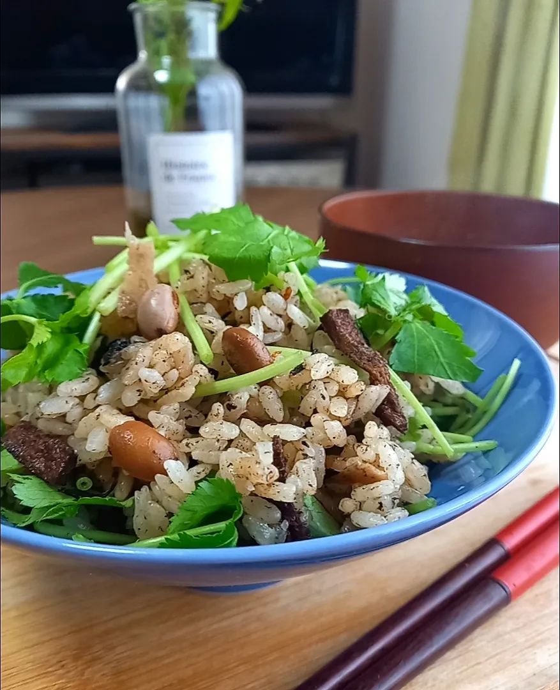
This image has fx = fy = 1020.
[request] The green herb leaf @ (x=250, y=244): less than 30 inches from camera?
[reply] Yes
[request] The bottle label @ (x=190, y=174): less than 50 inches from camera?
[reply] Yes
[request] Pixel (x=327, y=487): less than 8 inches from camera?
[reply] No
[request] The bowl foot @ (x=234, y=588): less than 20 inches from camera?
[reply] Yes
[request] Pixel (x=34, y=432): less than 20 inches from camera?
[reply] Yes
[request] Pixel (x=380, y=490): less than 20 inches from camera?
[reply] Yes
